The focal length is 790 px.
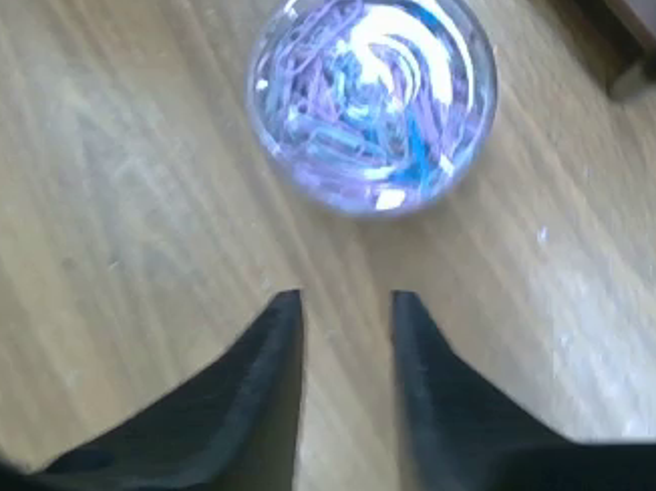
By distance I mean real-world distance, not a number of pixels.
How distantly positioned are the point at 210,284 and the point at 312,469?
0.207 ft

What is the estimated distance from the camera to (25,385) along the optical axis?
251mm

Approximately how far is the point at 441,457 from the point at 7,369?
208mm

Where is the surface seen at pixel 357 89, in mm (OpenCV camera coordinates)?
(7, -36, 182)

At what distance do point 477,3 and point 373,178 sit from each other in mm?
80

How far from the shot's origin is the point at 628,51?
221 millimetres

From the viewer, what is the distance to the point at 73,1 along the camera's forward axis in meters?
0.24

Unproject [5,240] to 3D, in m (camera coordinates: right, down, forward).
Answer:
(-0.099, -0.002, 0.250)

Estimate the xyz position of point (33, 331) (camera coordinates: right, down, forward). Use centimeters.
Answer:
(-9.0, 2.6, 25.0)

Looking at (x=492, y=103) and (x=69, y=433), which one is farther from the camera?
(x=69, y=433)

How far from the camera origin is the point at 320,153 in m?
0.19

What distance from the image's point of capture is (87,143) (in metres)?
0.24

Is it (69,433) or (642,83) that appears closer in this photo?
(642,83)

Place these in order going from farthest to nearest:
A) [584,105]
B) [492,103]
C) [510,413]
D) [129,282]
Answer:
[129,282]
[584,105]
[492,103]
[510,413]

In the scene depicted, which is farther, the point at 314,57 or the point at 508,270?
the point at 508,270

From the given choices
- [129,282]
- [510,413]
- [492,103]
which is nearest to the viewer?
[510,413]

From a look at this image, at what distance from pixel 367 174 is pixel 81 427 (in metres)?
0.13

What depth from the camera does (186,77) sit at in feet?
0.79

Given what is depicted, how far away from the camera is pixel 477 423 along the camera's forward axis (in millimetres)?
86

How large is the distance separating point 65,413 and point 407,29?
0.16 meters

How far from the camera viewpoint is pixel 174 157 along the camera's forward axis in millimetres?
241

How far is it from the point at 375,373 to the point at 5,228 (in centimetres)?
12.2

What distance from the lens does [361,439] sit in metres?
0.24
